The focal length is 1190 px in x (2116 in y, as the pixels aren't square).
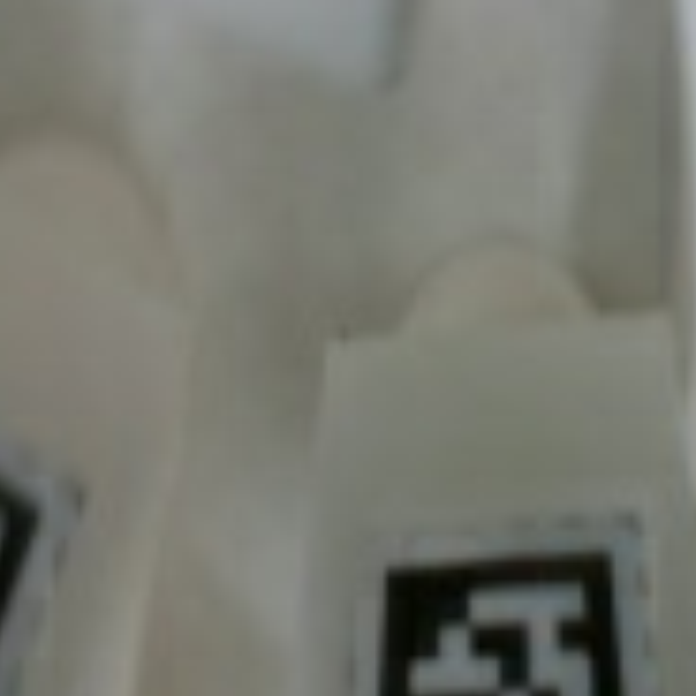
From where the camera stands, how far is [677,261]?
131 millimetres

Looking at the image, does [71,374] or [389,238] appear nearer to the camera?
[71,374]

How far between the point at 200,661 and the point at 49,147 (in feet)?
0.136

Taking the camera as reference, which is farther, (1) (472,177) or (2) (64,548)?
(1) (472,177)

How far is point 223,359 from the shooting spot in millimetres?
155

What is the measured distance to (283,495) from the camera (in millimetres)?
157

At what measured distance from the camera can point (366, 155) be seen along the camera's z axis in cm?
14.7

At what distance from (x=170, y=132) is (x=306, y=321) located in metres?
0.021

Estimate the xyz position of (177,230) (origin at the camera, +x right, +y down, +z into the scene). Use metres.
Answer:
(-0.021, -0.008, 0.153)

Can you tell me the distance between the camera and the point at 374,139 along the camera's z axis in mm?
147

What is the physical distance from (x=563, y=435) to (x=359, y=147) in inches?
2.36

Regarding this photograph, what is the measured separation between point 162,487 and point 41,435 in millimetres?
13

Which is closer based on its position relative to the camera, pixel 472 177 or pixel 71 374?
pixel 71 374

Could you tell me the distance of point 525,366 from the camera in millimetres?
97

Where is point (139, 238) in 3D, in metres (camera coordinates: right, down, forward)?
(-0.026, -0.008, 0.150)

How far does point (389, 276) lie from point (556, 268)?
0.068ft

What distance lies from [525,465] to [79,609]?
0.146 ft

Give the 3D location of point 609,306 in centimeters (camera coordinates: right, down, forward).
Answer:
(3.2, -0.3, 14.3)

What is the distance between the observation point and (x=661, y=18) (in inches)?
5.36

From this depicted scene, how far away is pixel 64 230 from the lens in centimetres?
14.4

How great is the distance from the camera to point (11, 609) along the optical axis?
109mm
